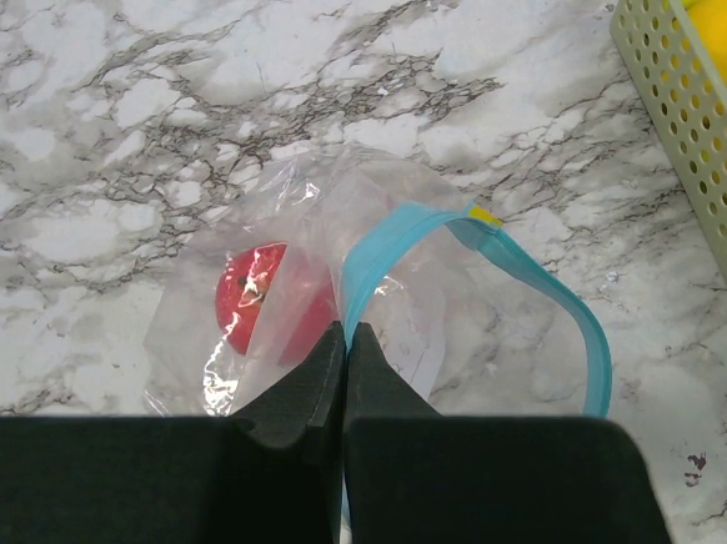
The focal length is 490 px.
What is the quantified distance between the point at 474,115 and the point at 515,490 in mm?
366

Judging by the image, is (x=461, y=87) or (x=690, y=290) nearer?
(x=690, y=290)

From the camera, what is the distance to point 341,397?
9.6 cm

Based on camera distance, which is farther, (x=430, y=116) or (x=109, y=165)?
(x=109, y=165)

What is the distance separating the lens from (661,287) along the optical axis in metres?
0.32

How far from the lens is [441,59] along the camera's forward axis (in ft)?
1.24

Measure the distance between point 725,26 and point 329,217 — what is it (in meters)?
0.27

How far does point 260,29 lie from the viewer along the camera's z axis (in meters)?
0.41

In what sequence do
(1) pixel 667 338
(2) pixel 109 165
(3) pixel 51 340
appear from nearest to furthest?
1. (1) pixel 667 338
2. (3) pixel 51 340
3. (2) pixel 109 165

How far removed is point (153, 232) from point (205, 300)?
73mm

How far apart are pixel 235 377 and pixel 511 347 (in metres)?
0.19

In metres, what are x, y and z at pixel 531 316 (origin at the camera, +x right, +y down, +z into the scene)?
(0.112, 0.030, 0.324)

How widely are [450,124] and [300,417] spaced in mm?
326

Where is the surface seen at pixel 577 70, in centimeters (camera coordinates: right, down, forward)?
(16.0, -15.1, 35.9)

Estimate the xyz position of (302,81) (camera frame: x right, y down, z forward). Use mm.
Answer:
(-49, -153, 393)

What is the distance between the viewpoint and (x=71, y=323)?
37.5 centimetres

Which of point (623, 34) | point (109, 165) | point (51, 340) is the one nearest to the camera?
point (623, 34)

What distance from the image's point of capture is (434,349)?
1.055 feet

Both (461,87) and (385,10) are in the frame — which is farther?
(385,10)

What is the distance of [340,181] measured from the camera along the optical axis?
1.183ft

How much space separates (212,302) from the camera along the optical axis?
361 millimetres

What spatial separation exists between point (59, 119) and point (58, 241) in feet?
0.37

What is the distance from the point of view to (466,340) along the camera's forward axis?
0.33 meters
